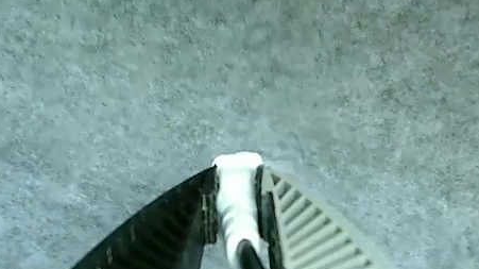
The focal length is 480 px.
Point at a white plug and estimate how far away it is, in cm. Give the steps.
Position in the image: (235, 168)
Edge pixels: (218, 211), (256, 209)
Apparent span = sqrt((256 - 218)^2 + (211 - 209)^2) = 38 px
Actual span ≈ 1.0 cm
Depth = focal length * actual span / apparent span = 480 * 1.0 / 38 = 12.6 cm
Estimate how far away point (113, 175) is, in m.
0.188
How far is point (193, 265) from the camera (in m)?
0.109
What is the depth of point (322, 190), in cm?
19.2
